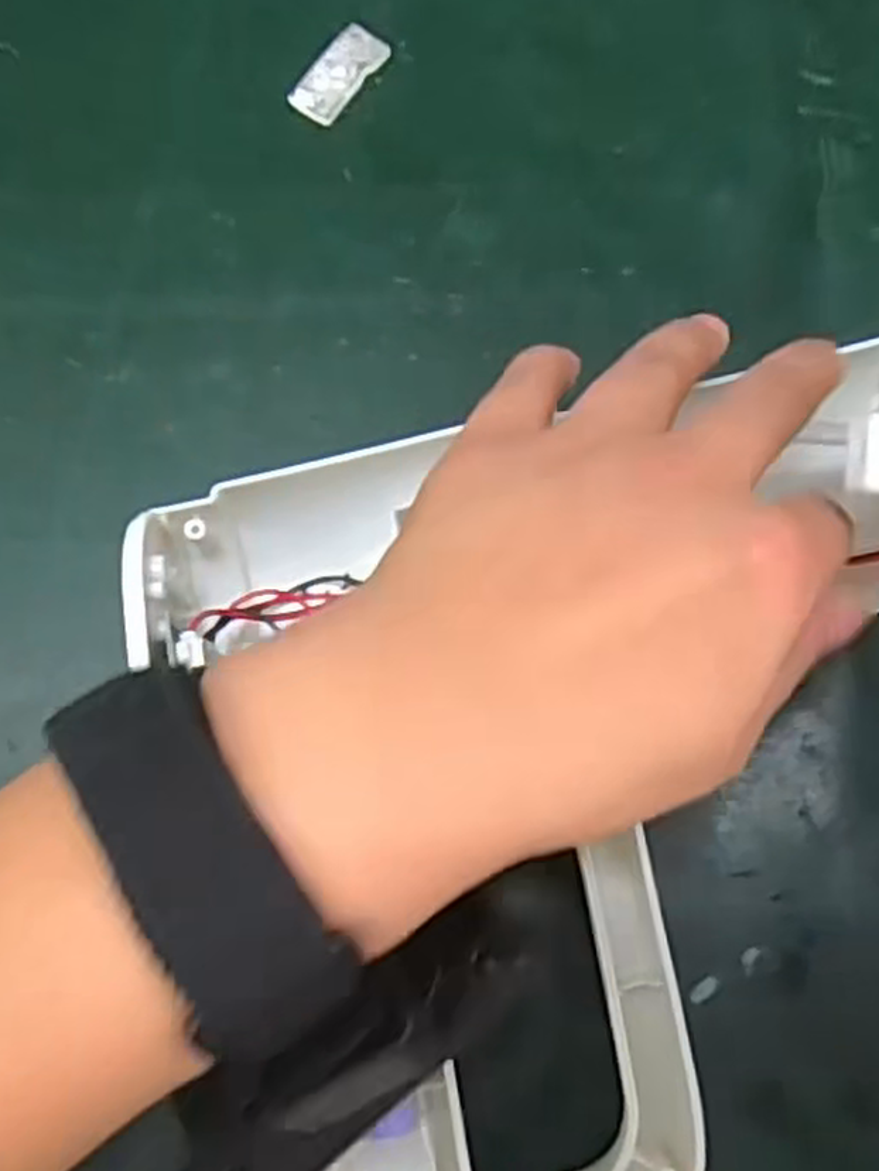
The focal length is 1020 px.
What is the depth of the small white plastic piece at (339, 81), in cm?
31.1
